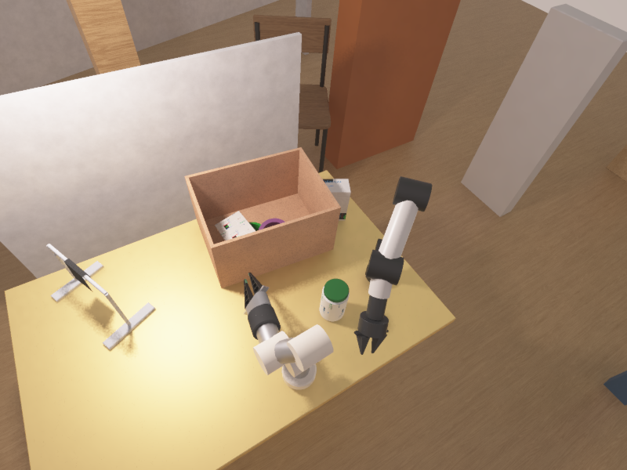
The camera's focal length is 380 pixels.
In this picture, how far from the camera is point (433, 468)? Report lengths in metres. No need to be exact. Digits only.
Answer: 1.5
Depth estimate for the jar at (334, 299), please. Report lengths in metres. No need to be exact. Digits only.
Answer: 1.1
camera to point (17, 413) distance pls
Report lengths in metres. No need to be exact. Digits only.
Answer: 1.6
